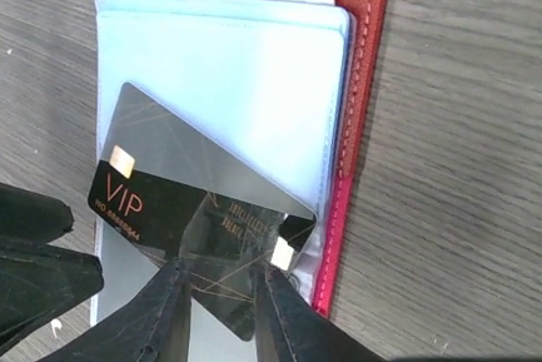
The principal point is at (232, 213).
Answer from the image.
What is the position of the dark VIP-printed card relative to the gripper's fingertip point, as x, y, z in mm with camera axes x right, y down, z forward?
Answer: (-15, -23, 36)
